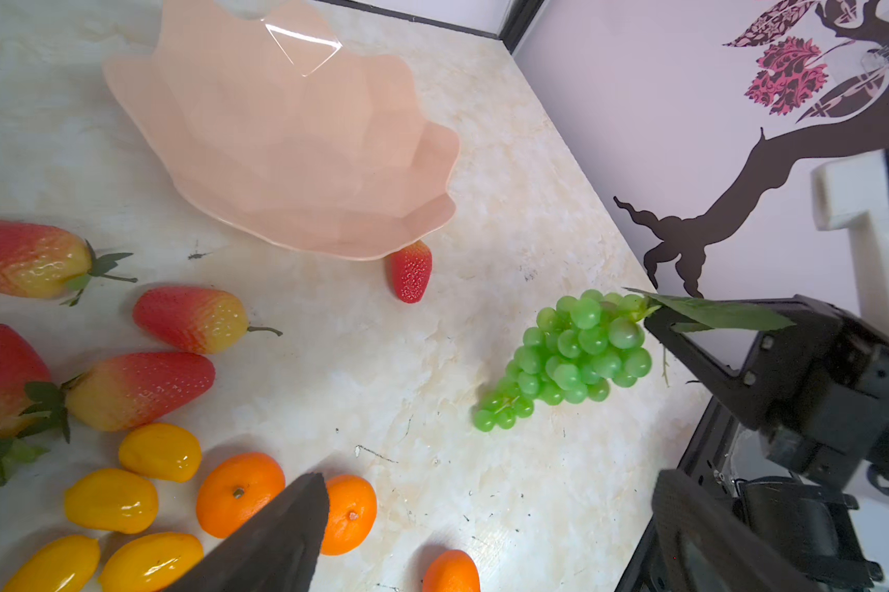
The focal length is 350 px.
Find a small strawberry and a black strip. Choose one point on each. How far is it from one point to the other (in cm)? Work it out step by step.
Small strawberry: at (197, 317), depth ≈ 21.3 cm
Black strip: at (511, 37), depth ≈ 71.6 cm
Gap in the image plane ≈ 56.5 cm
Depth gap = 71.6 − 21.3 = 50.3 cm
Total distance = √(gap in the image plane² + depth gap²) = √(56.5² + 50.3²) = 75.6 cm
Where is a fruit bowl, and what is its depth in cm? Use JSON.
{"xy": [287, 130], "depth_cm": 33.1}
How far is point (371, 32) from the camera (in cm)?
46.6
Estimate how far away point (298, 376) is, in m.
0.26
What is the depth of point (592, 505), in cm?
35.5
